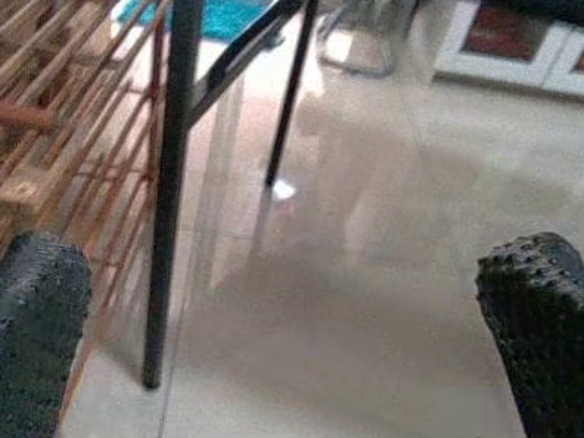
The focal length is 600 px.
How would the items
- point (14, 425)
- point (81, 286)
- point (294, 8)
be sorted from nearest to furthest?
1. point (14, 425)
2. point (81, 286)
3. point (294, 8)

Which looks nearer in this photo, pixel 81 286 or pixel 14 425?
pixel 14 425

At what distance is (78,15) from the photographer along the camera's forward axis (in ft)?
2.71

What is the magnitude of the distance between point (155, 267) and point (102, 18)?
360 millimetres

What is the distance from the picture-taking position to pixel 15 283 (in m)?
0.07

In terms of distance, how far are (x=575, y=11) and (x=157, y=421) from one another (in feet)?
2.34

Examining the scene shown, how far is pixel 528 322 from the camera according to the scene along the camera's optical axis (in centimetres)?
8.8

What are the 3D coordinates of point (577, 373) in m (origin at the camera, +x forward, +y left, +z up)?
(0.077, -0.036, -0.020)

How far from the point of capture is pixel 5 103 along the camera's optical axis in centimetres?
55.5

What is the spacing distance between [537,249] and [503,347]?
1.6 cm

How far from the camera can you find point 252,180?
1.29 m

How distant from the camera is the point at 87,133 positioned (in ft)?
1.96

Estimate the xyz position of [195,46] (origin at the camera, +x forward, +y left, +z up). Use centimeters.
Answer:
(55.8, 9.3, 16.4)

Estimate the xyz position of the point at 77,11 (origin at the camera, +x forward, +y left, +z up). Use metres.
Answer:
(0.821, 0.307, 0.296)

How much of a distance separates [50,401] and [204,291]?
960 millimetres

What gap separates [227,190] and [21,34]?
1.895 feet

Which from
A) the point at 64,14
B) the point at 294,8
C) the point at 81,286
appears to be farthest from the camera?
the point at 64,14

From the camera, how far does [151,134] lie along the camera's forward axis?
1018 mm

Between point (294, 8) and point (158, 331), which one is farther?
point (158, 331)

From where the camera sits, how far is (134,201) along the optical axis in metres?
1.12

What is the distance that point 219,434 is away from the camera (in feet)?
2.75

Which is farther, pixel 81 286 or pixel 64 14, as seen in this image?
pixel 64 14

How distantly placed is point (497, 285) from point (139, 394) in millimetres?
843
